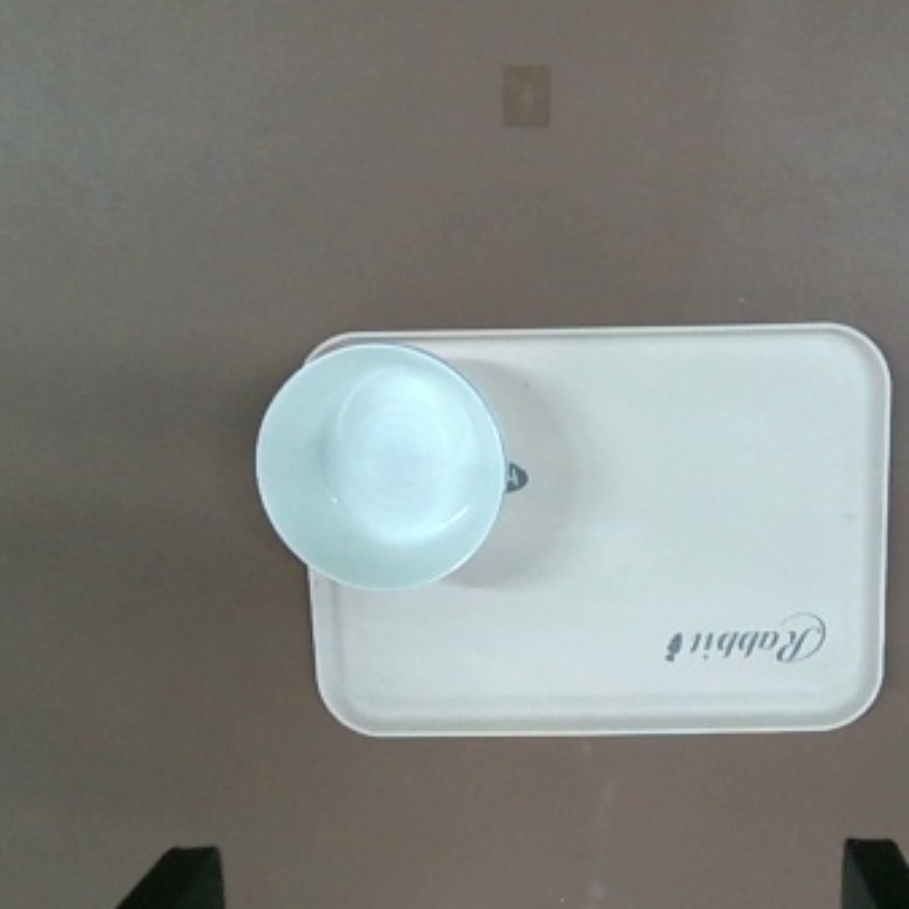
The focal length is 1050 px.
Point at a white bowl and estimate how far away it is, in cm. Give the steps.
Location: (376, 454)
Endpoints: (257, 466), (505, 466)
Size in the image = 505 - 257 = 248 px
True size ≈ 11.9 cm
Depth = focal length × true size / size in the image = 1050 × 11.9 / 248 = 50.4 cm
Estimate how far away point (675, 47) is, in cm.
51.6
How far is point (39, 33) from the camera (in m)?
0.520
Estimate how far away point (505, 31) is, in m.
0.516
